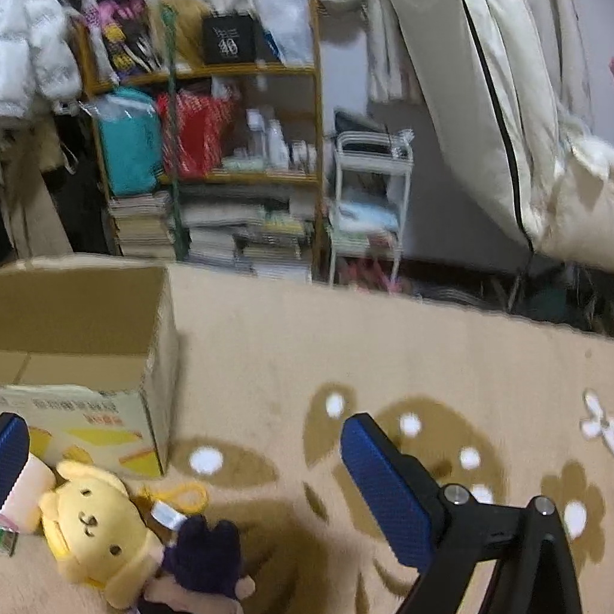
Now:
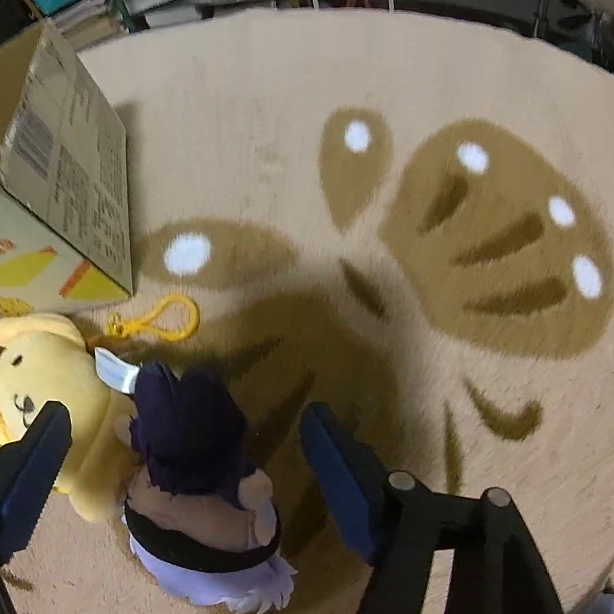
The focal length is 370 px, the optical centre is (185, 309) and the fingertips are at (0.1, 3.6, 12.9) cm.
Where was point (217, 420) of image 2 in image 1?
[229, 550]
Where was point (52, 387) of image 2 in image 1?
[115, 516]
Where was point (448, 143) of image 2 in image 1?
[395, 413]
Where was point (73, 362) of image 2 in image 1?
[128, 505]
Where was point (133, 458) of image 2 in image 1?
[157, 572]
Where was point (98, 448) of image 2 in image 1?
[136, 561]
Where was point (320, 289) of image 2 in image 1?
[288, 499]
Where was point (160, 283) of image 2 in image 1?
[184, 474]
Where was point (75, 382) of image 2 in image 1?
[129, 518]
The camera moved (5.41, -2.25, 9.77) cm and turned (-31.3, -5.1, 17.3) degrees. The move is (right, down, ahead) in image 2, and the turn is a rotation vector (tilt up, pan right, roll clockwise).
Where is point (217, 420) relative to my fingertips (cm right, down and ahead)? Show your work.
Match in image 1: (229, 550)
Lens distortion: too large to triangulate
Depth: about 10.6 cm
Right of the camera = (x - centre x) * depth / focal length = (217 - 185) * 10.6 / 370 = 0.9 cm
Down from the camera = (y - centre y) * depth / focal length = (420 - 309) * 10.6 / 370 = 3.2 cm
Offset = (right, down, depth) - fingertips = (0.9, 3.2, 10.6) - (0.1, 3.6, 12.9) = (0.8, -0.4, -2.3) cm
Between the fingers? yes
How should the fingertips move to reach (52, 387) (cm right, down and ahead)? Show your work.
Match in image 1: (115, 516)
Lens distortion: significant, but it mostly cancels in the depth
With the camera's turn undone = (115, 516) rotated by (31.3, 5.1, -17.3) degrees = (183, 302)
Disparity in x = 183 - 52 = 131 px
Pixels from centre = 183 - 185 = -2 px
Depth = (focal length * move right - pixels from centre * move ahead) / disparity = (370 * 5.41 - (-2) * 9.77) / 131 = (2001.7 - (-19.54)) / 131 = 2021.24 / 131 = 15.4 cm
Right of the camera: about -5.9 cm
Down from the camera: about 3.4 cm
Offset = (right, down, depth) - fingertips = (-5.9, 3.4, 15.4) - (0.1, 3.6, 12.9) = (-6.0, -0.2, 2.5) cm
Between the fingers? no
